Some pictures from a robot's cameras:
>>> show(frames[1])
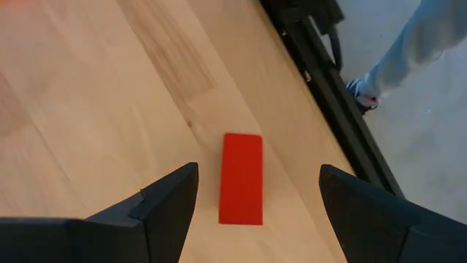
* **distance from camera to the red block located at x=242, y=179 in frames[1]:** 0.178 m.
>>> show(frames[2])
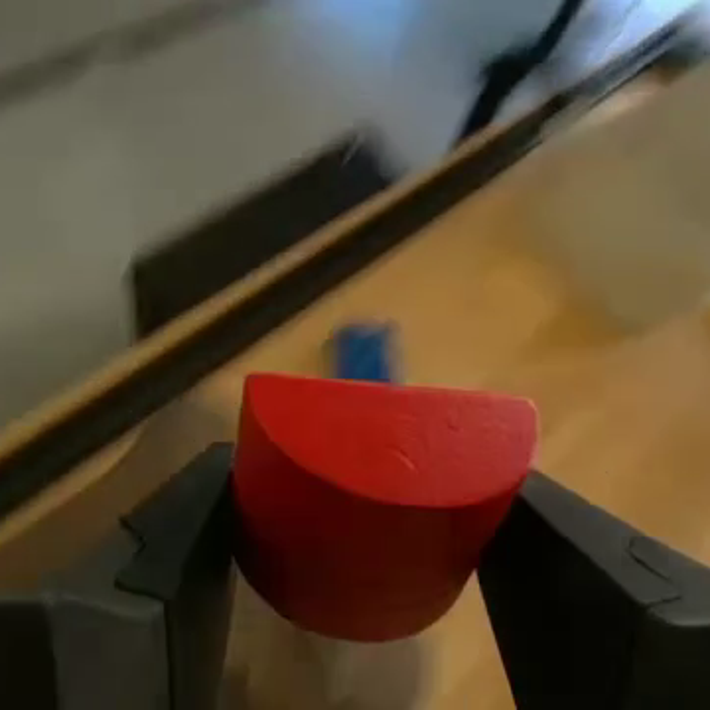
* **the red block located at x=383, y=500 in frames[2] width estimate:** 0.034 m.
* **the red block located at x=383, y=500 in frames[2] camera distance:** 0.070 m.
